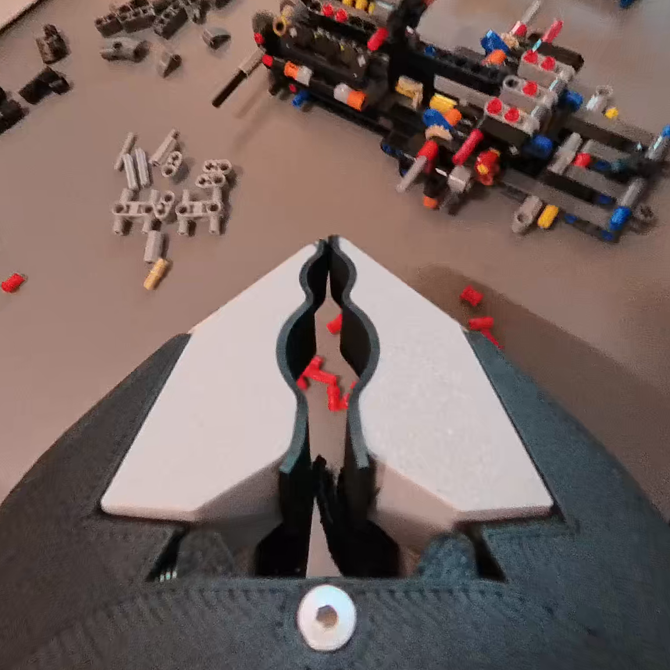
### Say the depth of the half-built lego chassis at pixel x=455, y=97.
The distance between the lens and the half-built lego chassis at pixel x=455, y=97 is 8.3 in.

### Say which is nearer to the lens: the surface at x=493, y=134 or the grey table at pixel x=62, y=369.
Out of the surface at x=493, y=134 and the grey table at pixel x=62, y=369, closest to the camera is the surface at x=493, y=134.

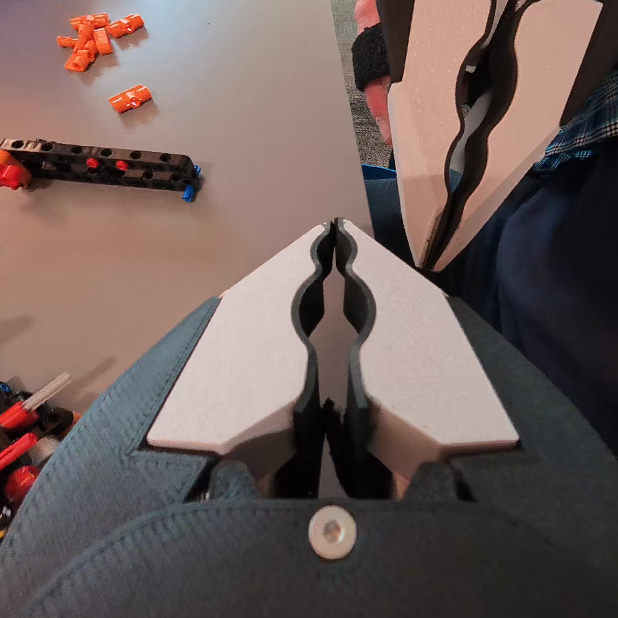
### Say the depth of the black beam at pixel x=95, y=165.
The distance between the lens and the black beam at pixel x=95, y=165 is 8.3 in.

### Say which is nearer to the lens: the surface at x=403, y=254 or the orange connectors at pixel x=95, y=40.
Out of the surface at x=403, y=254 and the orange connectors at pixel x=95, y=40, closest to the camera is the surface at x=403, y=254.

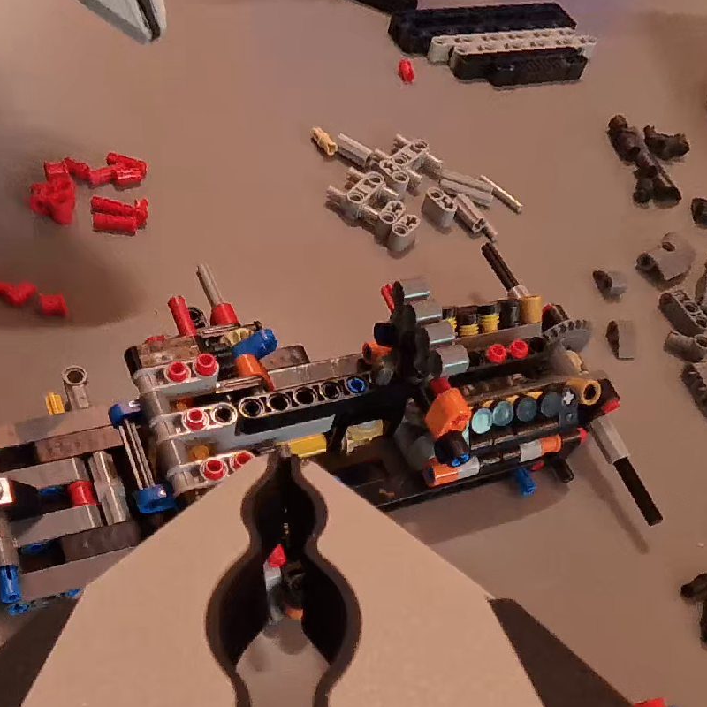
### Say the depth of the surface at x=117, y=191.
The distance between the lens and the surface at x=117, y=191 is 11.7 in.

### Say which is nearer to the lens: the surface at x=482, y=466 or the surface at x=5, y=113.
Out of the surface at x=482, y=466 and the surface at x=5, y=113, closest to the camera is the surface at x=482, y=466.

